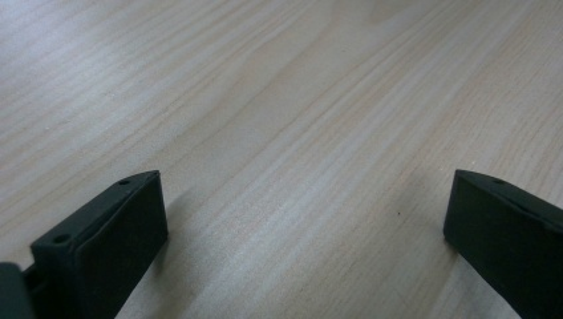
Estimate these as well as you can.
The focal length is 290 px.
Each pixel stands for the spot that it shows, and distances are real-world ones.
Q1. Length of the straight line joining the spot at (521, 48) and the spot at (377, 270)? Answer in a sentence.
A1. Between the spot at (521, 48) and the spot at (377, 270), the distance is 15.1 centimetres.

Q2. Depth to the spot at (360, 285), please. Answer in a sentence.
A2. In camera coordinates, the spot at (360, 285) has a depth of 10.5 centimetres.

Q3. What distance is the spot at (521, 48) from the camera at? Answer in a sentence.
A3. The spot at (521, 48) has a depth from the camera of 15.9 centimetres.

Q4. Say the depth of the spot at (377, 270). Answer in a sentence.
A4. Relative to the camera, the spot at (377, 270) sits at a depth of 10.8 centimetres.

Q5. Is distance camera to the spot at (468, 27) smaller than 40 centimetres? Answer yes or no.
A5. Yes.

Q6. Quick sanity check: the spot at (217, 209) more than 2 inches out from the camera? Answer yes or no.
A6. Yes.

